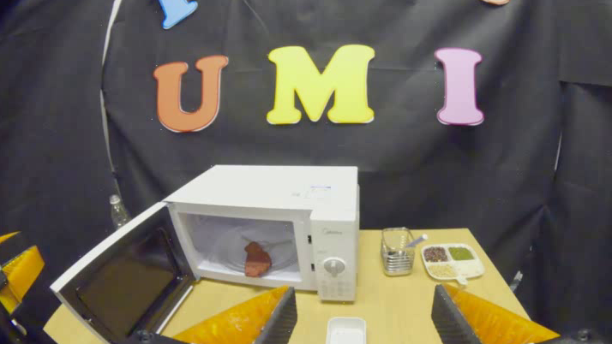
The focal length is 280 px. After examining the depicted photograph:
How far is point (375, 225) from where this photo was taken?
96.7 centimetres

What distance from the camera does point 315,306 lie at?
1.769ft

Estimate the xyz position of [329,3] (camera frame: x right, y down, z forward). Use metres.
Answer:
(0.051, -0.681, 0.806)

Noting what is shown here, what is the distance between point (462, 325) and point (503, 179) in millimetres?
990

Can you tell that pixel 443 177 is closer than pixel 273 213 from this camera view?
No

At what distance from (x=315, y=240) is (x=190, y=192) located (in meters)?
0.32

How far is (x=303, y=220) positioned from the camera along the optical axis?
49.8 centimetres

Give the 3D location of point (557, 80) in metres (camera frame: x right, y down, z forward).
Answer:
(0.926, -0.426, 0.657)

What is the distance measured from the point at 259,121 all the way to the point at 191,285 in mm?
644

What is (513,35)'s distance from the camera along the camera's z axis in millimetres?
663

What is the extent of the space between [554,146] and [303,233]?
99.9 cm

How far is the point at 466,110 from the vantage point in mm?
794

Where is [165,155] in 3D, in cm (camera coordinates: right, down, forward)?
(-56.5, -8.0, 99.8)

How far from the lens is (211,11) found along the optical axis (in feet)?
2.67

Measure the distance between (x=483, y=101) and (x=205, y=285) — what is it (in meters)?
1.07

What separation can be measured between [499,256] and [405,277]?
66.7 centimetres

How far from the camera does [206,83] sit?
0.91 m

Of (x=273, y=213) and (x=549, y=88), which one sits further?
(x=549, y=88)

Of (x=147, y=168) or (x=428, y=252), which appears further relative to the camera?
(x=147, y=168)

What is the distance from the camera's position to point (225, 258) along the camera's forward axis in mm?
668

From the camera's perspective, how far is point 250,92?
926mm
